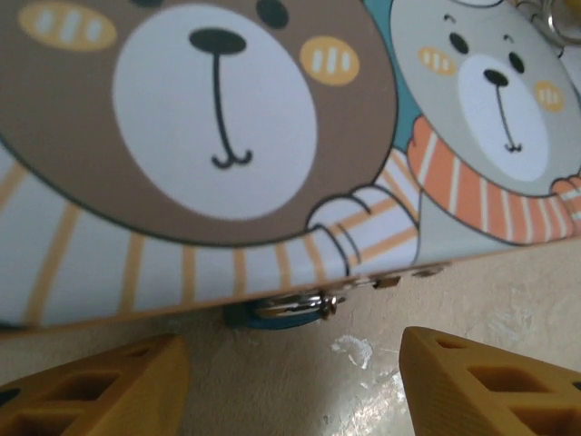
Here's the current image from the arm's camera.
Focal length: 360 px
Input: Is the surface at (300, 338) at a shallower depth than the surface at (433, 376)?
Output: nope
Input: What's the 3D distance the surface at (280, 353) to the surface at (383, 391) (mm)?
Output: Just about 39 mm.
Input: Give me the direct distance from the surface at (300, 338) to the surface at (335, 342). I need it in mm.
Output: It comes to 13 mm.
